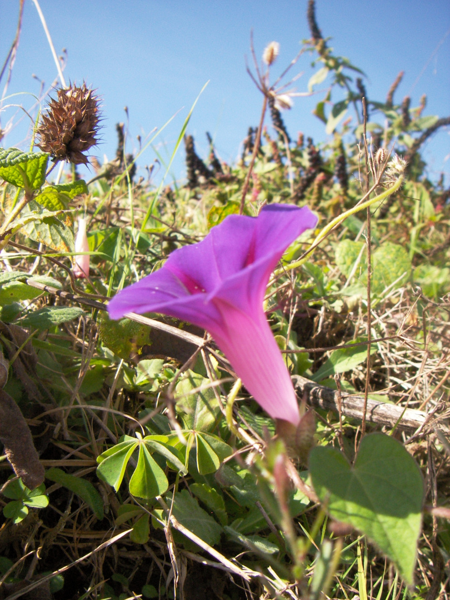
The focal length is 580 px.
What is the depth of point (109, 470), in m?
0.181
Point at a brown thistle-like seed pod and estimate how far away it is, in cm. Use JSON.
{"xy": [70, 125], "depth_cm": 19.5}
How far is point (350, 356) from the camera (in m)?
0.229
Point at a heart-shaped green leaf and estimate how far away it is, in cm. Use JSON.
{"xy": [374, 494], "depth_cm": 13.3}
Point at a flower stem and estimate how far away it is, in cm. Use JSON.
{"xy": [338, 222], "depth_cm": 18.1}
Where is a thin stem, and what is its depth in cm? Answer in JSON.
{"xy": [368, 268], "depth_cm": 18.2}
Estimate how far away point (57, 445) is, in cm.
19.1
